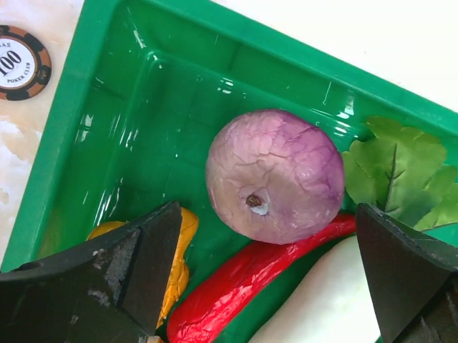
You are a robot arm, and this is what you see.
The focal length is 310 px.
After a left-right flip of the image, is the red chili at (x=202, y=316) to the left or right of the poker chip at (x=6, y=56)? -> Left
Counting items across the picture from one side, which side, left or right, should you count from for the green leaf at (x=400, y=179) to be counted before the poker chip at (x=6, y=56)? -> Right
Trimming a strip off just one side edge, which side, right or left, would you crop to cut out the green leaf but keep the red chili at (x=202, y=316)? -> Right
